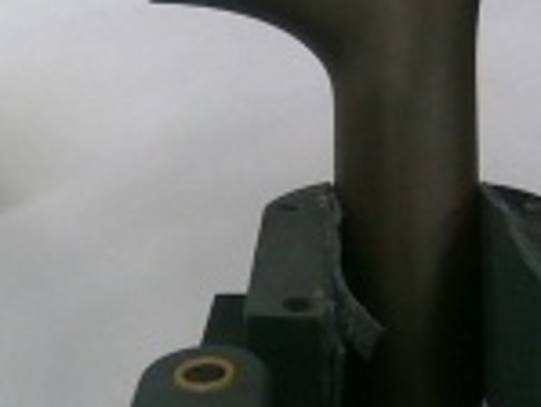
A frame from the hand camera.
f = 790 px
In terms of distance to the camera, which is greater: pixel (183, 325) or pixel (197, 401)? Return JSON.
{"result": "pixel (183, 325)"}
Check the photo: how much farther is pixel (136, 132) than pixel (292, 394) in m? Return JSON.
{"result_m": 0.239}
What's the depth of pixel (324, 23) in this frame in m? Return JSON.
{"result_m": 0.096}
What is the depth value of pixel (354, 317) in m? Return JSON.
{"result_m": 0.091}
